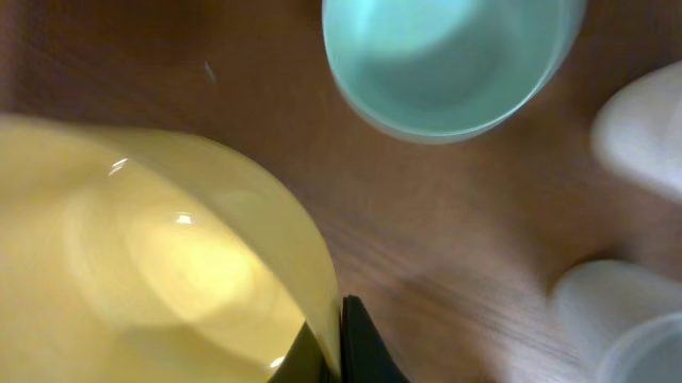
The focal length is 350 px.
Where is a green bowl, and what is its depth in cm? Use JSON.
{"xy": [441, 63], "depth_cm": 20.7}
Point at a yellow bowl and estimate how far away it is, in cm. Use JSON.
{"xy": [166, 269], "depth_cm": 12.8}
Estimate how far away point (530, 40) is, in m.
0.177
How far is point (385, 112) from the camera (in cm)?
18.8
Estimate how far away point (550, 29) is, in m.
0.161
